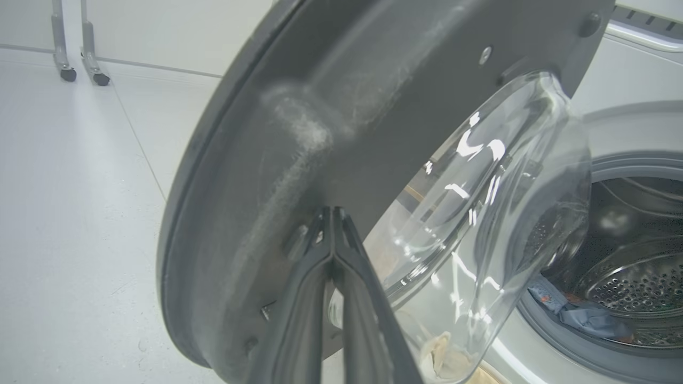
What's the depth to the point at (552, 280)? Answer in cm. Answer in JSON.
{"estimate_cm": 47.2}
Can you tell me which is farther away, the point at (620, 143) or the point at (528, 302)? Answer in JSON.
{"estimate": "point at (528, 302)"}
Pick the farther one: the point at (619, 32) or the point at (616, 335). Answer in JSON.
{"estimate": "point at (616, 335)"}
The point at (596, 347) or the point at (131, 350), farther from camera? Answer in JSON.
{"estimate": "point at (131, 350)"}
Taking depth into account, what's the distance between the point at (616, 335) and the point at (552, 280)? Answer in cm. Answer in JSON.
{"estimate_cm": 11.6}
